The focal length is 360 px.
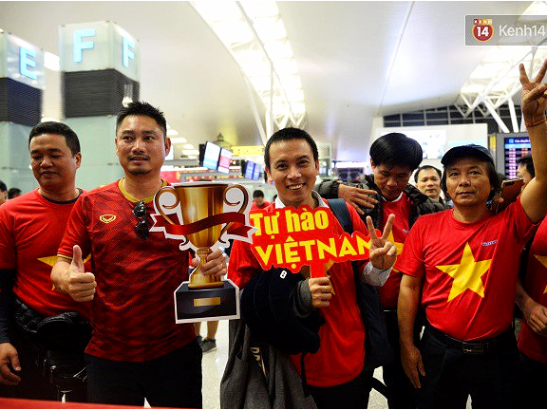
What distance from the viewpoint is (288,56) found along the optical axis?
9.54 m

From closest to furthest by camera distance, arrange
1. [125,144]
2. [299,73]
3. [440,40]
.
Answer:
[125,144], [440,40], [299,73]

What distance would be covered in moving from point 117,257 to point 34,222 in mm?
498

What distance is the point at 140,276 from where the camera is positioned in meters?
1.25

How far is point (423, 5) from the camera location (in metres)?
5.94

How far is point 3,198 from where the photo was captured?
279 centimetres

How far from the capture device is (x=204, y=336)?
3.45 m

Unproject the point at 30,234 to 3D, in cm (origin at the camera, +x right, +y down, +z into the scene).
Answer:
(-98, 12, 148)

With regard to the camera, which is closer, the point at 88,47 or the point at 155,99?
the point at 88,47

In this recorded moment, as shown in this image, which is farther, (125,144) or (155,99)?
(155,99)

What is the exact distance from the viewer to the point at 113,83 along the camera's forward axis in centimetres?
220

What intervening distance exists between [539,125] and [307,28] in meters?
6.81

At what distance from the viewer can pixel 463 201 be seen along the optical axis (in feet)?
4.69

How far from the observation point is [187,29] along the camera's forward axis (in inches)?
266

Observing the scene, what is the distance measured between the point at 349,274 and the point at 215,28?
7.21 m

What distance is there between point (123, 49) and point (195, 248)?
189 cm

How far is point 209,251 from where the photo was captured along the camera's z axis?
969 millimetres

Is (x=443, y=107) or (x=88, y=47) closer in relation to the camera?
(x=88, y=47)

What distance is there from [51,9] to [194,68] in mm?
3253

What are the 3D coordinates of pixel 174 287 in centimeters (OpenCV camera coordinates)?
(-35, 29, 128)

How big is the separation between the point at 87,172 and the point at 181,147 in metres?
14.5

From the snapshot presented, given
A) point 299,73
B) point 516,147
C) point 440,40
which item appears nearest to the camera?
point 516,147

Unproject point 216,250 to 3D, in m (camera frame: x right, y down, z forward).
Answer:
(-0.15, 0.12, 0.98)
